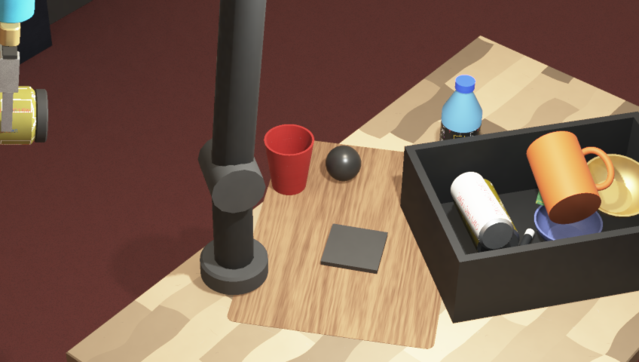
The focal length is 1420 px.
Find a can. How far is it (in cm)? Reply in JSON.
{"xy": [481, 210], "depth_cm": 202.4}
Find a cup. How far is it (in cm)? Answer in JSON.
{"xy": [288, 157], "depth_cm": 217.0}
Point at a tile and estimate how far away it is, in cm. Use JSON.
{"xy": [354, 248], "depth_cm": 213.2}
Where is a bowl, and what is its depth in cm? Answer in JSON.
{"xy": [621, 187], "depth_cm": 214.5}
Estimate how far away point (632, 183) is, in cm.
214.4
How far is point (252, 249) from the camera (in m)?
2.058
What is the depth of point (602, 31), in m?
3.711
